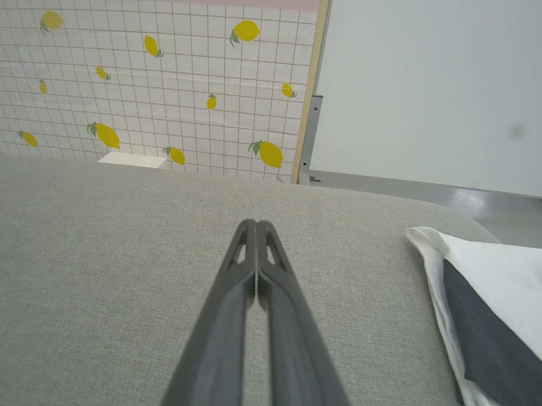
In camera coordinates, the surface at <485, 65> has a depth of thirty-six inches.
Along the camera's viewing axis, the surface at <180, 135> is thirty-seven inches out.
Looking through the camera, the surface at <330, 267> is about twelve inches away.
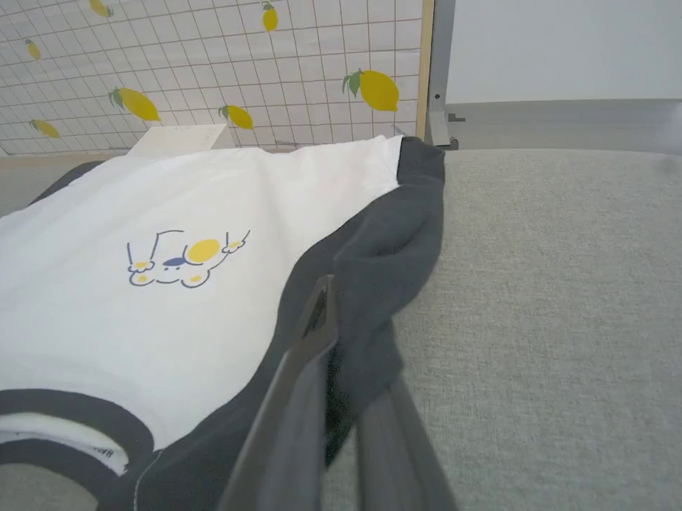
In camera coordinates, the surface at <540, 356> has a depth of seven inches.
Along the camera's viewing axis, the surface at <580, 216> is ten inches out.
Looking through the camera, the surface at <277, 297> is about eight inches away.
